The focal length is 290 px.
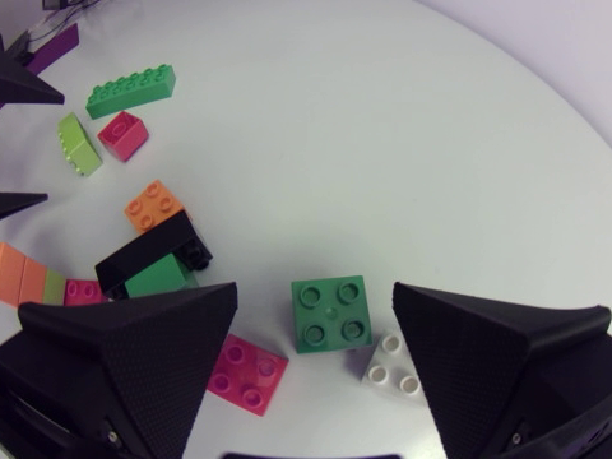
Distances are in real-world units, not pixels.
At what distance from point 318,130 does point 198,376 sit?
184 mm

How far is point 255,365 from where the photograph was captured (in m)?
0.123

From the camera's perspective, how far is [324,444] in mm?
122

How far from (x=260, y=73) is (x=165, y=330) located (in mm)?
249

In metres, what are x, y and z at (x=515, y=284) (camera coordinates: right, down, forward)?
(0.142, 0.040, 0.158)

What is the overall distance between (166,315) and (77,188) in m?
0.208

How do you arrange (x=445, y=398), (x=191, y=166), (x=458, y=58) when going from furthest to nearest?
1. (x=458, y=58)
2. (x=191, y=166)
3. (x=445, y=398)

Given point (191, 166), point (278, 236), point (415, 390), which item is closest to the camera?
point (415, 390)

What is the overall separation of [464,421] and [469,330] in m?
0.028

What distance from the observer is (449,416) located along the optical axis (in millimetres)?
67

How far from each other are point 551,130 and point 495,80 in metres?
0.092

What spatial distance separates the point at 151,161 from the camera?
19.8cm

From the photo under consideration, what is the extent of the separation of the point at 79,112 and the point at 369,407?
0.377 m

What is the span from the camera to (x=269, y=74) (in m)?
0.243

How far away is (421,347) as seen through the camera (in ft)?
0.294

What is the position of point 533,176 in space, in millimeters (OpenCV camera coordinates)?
(204, -45, 199)

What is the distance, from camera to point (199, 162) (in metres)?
0.197

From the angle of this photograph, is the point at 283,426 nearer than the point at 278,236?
Yes

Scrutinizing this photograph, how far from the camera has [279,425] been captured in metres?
0.127

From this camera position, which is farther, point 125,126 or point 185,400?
point 125,126

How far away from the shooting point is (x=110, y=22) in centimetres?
35.9

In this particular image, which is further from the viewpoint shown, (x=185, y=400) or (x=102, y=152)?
(x=102, y=152)

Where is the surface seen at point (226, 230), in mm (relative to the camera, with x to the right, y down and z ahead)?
(-49, 1, 175)
